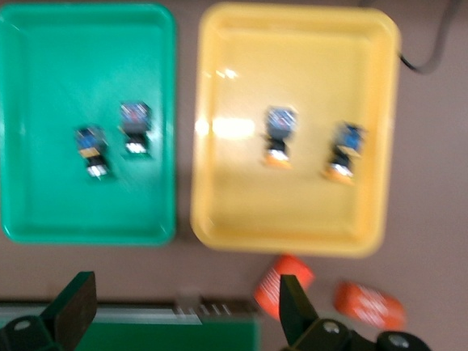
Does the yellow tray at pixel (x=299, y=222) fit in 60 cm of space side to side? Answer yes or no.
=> Yes
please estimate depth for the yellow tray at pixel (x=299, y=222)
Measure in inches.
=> 18 in
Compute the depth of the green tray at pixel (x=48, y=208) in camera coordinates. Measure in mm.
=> 467 mm
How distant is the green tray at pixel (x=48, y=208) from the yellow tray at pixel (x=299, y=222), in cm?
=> 37 cm
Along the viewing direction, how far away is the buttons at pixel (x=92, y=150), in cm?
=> 42 cm
